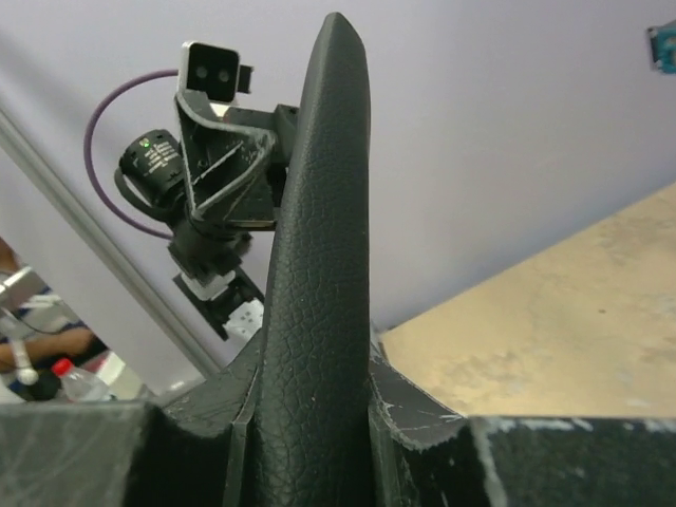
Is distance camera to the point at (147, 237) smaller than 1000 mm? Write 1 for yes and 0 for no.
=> 1
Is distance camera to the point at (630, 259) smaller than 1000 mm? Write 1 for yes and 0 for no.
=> 1
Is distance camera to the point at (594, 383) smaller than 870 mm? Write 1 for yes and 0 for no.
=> 1
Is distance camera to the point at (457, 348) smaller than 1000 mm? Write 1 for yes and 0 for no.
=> 1
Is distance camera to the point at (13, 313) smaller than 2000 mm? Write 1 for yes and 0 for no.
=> 1
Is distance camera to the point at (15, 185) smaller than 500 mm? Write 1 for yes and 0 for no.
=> 0
